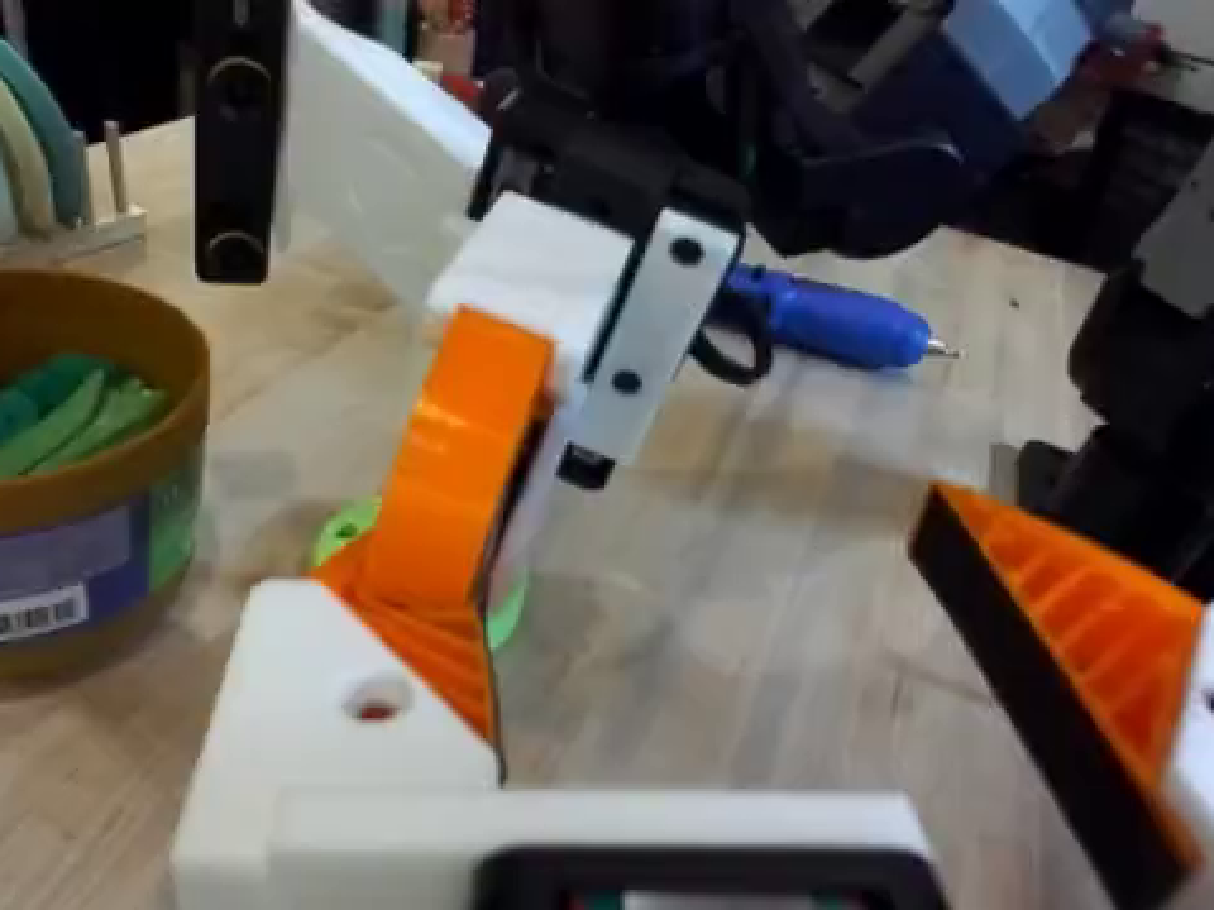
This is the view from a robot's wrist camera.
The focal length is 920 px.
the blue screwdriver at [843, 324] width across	4.6 cm.
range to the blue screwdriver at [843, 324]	60.2 cm.
